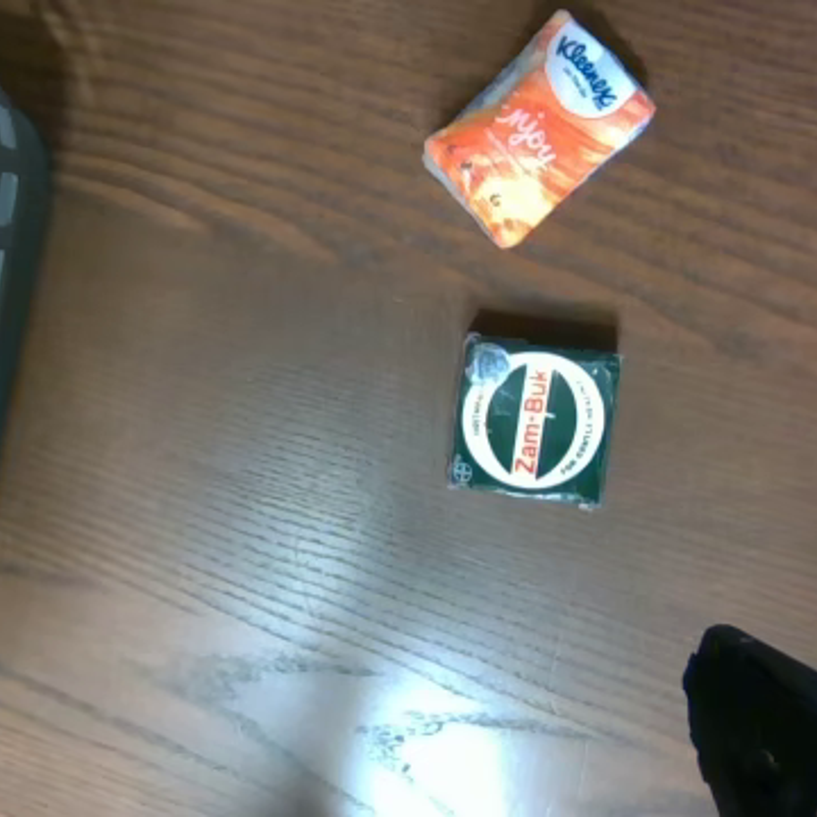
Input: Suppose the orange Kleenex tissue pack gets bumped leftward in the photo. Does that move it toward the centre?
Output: Yes
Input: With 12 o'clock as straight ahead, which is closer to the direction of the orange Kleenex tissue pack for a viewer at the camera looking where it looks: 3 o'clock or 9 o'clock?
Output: 3 o'clock
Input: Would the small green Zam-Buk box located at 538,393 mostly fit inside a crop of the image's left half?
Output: No
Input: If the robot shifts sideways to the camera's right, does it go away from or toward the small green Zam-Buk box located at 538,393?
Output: Toward
